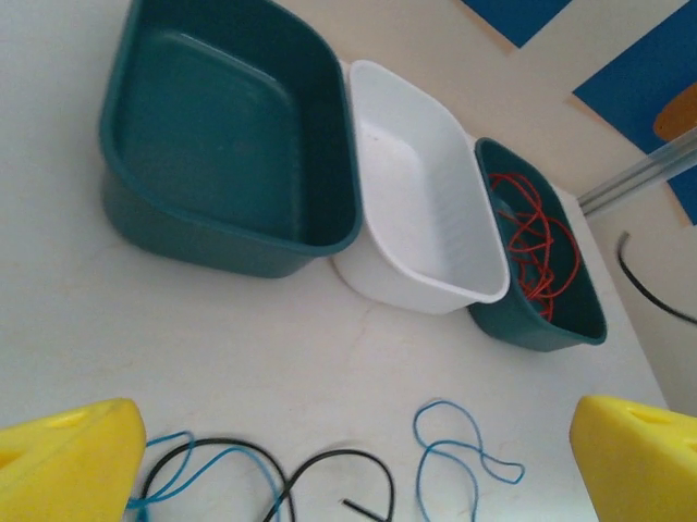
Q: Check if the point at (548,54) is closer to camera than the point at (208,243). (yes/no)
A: no
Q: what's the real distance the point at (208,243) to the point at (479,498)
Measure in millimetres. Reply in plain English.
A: It comes to 276 mm.
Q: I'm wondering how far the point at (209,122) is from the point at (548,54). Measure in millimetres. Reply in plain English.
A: Approximately 457 mm.
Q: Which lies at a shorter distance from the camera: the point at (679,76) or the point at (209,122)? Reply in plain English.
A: The point at (209,122).
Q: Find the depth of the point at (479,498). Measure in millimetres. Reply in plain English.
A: It's roughly 326 mm from the lens.
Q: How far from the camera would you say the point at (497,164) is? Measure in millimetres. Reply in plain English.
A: The point at (497,164) sits about 533 mm away.
